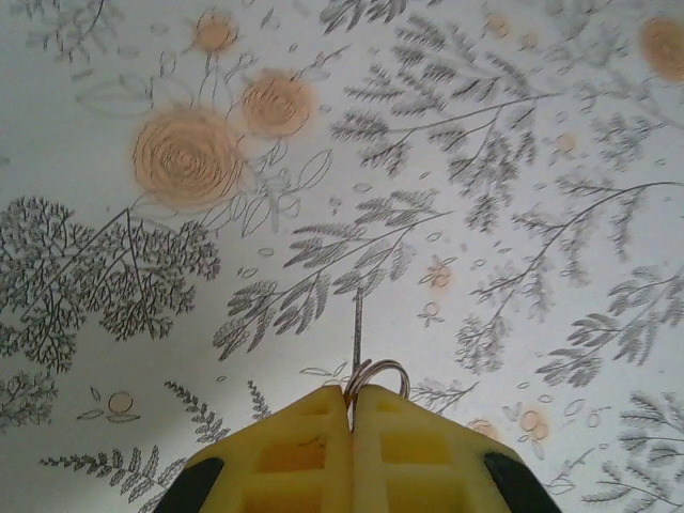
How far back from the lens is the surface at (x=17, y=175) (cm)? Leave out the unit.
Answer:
14.4
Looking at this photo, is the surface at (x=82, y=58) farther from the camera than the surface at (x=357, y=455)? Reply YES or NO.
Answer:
YES
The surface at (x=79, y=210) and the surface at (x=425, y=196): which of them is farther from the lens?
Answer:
surface at (x=425, y=196)
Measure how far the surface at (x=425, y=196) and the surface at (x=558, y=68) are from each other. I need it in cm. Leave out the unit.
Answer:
10.4
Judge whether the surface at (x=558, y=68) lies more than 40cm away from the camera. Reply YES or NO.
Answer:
NO
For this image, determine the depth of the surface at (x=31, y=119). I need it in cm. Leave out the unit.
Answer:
14.8
